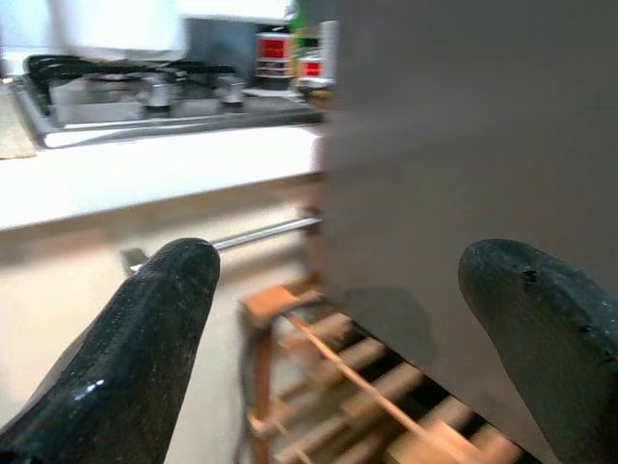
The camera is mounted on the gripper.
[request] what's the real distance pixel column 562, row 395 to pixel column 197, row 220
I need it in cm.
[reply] Around 32.4 cm.
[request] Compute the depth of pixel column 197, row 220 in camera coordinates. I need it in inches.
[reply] That's 14.0 in.
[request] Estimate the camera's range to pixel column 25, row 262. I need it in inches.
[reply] It's about 11.2 in away.
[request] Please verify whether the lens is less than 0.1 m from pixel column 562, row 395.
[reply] Yes
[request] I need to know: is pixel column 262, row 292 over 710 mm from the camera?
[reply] No
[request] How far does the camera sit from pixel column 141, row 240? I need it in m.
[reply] Somewhere near 0.334 m.
